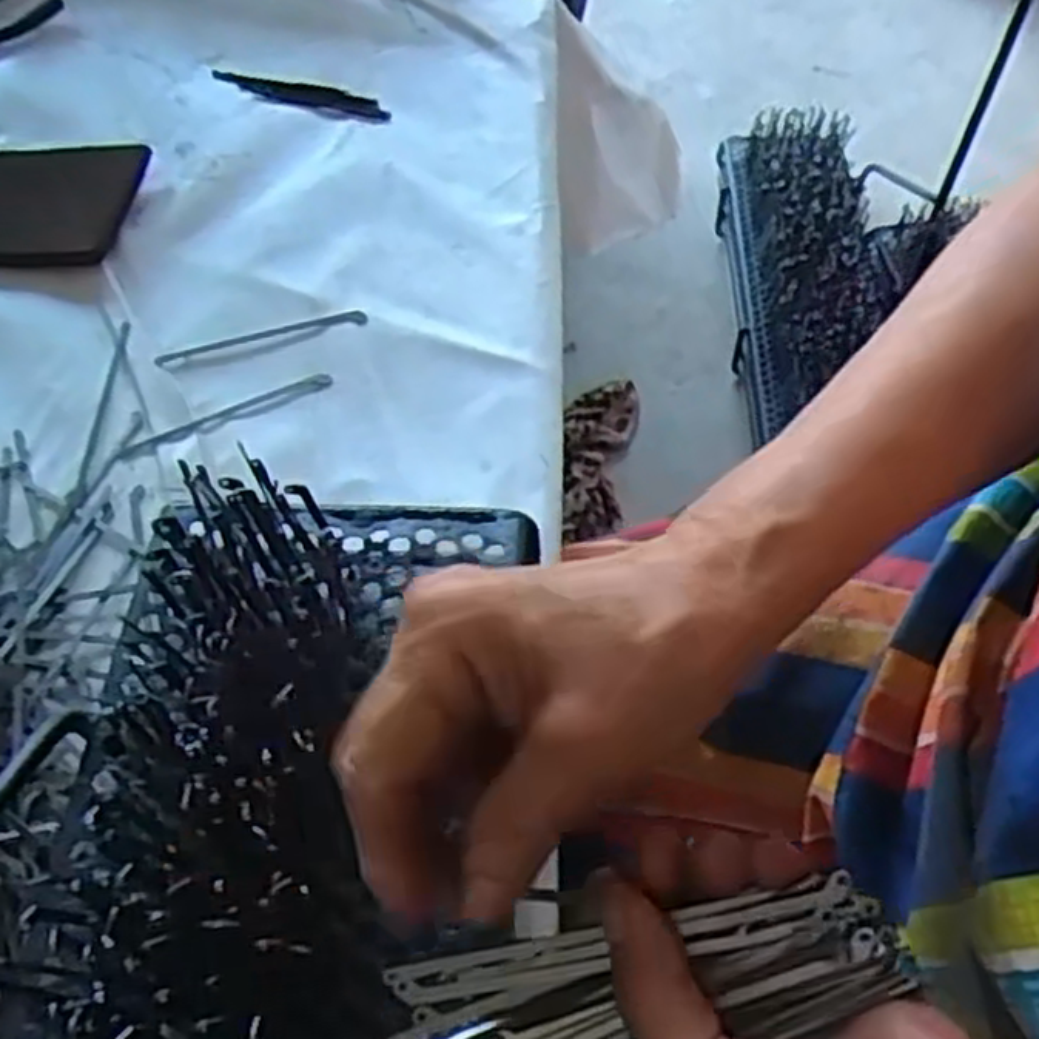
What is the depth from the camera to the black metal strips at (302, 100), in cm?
66.4
